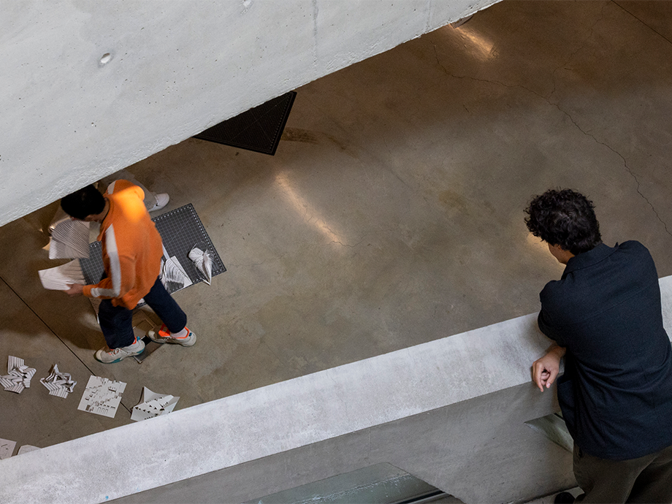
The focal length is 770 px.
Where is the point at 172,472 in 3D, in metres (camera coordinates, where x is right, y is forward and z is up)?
(-0.53, 2.45, -0.71)

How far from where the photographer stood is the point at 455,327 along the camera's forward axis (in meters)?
4.46

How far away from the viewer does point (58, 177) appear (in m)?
2.80

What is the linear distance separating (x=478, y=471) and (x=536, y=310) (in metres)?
1.56

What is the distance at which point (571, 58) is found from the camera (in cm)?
534

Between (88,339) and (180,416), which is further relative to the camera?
(88,339)

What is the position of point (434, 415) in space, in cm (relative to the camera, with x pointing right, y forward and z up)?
(33, 262, -56)

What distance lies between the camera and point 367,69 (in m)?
5.29

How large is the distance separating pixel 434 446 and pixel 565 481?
1022mm

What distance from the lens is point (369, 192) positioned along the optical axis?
483 centimetres

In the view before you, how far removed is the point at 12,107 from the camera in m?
2.41

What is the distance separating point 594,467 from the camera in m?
2.82

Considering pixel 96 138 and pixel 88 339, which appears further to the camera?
pixel 88 339

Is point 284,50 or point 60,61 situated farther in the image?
point 284,50

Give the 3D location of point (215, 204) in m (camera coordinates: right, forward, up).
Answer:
(-0.76, 4.78, 0.30)

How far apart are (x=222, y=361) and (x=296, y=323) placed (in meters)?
0.47

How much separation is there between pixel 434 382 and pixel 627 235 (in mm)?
2606

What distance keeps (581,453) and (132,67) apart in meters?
2.11

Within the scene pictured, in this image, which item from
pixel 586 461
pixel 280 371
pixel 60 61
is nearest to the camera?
pixel 60 61

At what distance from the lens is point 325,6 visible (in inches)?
114

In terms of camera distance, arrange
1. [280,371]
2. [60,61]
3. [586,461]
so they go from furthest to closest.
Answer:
[280,371] > [586,461] > [60,61]

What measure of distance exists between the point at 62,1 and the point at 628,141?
3890 millimetres

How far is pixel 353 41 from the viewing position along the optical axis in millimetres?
3123
